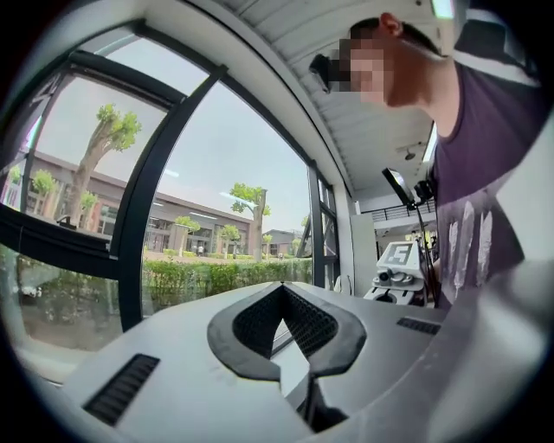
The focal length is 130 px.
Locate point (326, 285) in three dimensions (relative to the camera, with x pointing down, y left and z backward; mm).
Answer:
(978, -747, -1797)

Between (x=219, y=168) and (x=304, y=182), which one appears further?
(x=304, y=182)

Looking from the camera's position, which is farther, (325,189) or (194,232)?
(325,189)

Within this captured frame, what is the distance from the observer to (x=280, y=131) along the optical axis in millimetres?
1203

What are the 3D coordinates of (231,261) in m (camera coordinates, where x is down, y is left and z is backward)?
(0.260, 0.289, -0.781)

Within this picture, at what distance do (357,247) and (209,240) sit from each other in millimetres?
2055

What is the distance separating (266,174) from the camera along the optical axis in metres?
1.087

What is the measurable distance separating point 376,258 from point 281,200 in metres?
1.692

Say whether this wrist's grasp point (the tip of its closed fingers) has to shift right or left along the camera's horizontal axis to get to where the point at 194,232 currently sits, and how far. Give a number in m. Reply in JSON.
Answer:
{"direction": "left", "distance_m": 0.452}

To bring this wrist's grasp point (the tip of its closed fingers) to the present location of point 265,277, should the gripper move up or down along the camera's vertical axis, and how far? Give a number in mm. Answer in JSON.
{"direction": "down", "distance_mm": 385}

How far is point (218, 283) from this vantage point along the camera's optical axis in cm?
69.4

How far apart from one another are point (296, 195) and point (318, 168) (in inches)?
31.51

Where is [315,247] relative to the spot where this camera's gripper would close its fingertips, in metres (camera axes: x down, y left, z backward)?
(0.259, -0.428, -1.337)

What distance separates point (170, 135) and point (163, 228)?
420 millimetres

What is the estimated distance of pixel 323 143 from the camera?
1423 mm

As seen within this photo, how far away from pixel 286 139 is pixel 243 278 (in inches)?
55.13

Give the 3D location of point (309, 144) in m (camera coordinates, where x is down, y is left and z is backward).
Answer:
(-0.922, -0.389, -1.436)

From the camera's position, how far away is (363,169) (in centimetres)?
210.3

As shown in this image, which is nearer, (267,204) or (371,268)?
(267,204)

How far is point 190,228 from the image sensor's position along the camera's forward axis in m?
0.617

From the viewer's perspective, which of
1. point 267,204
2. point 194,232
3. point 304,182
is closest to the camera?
point 194,232

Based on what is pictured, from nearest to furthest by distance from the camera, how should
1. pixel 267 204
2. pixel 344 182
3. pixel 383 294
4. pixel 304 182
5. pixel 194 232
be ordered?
pixel 383 294
pixel 194 232
pixel 267 204
pixel 304 182
pixel 344 182

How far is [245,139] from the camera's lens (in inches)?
36.47

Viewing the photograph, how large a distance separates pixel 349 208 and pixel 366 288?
4.489ft

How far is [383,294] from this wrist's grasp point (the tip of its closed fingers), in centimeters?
22.7

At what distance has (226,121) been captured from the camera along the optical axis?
79.0cm

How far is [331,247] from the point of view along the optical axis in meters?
1.964
